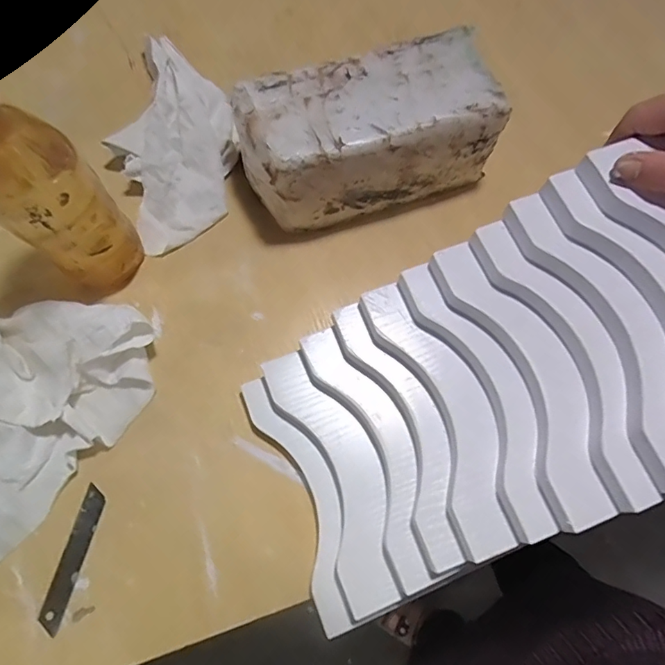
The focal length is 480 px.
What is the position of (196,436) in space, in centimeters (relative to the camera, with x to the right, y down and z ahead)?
(-11.1, 8.5, 39.1)

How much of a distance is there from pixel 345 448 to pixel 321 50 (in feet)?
1.477

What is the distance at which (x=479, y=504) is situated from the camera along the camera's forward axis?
31.1 cm

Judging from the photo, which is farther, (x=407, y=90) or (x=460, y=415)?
(x=407, y=90)

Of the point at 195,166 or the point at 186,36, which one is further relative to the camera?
the point at 186,36

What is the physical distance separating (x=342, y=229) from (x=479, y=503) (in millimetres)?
276

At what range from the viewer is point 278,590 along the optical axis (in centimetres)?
35.2

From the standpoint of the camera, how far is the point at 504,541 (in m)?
0.301

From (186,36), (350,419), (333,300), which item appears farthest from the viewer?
(186,36)

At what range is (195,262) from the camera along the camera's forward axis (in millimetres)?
444

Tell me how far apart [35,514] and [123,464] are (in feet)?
0.226

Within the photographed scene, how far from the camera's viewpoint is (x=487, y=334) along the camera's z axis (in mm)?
332

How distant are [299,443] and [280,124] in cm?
24.9

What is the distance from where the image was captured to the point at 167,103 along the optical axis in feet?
1.430

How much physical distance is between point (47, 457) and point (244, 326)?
185mm

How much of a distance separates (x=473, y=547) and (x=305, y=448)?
0.455 feet

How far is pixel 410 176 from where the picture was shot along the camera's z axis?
1.392 ft

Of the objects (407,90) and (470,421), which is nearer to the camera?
(470,421)

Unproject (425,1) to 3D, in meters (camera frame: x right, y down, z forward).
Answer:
(0.109, -0.390, 0.565)

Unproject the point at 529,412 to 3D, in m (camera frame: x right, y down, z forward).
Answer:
(0.128, 0.052, 0.313)

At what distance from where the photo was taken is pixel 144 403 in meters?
0.399

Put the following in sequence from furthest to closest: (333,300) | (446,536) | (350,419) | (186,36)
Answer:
(186,36)
(333,300)
(350,419)
(446,536)

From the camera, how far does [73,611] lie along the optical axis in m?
0.346
